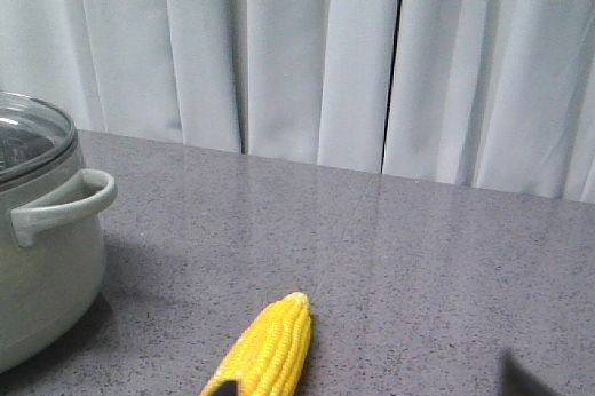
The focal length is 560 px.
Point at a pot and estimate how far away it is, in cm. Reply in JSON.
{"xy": [52, 197], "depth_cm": 34.6}
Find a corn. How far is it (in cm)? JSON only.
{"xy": [266, 361], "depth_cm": 34.8}
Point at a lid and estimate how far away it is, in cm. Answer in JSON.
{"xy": [37, 131], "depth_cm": 42.5}
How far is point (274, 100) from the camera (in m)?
0.75
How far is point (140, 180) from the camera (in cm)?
68.1
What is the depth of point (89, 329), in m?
0.43
